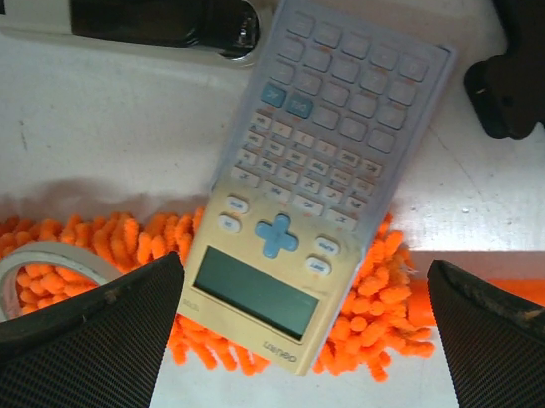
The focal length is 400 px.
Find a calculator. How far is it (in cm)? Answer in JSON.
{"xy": [344, 89], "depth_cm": 17.0}
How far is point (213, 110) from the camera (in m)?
0.21
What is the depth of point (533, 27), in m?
0.16
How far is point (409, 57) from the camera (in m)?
0.16
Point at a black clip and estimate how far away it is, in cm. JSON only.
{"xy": [522, 87], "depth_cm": 16.5}
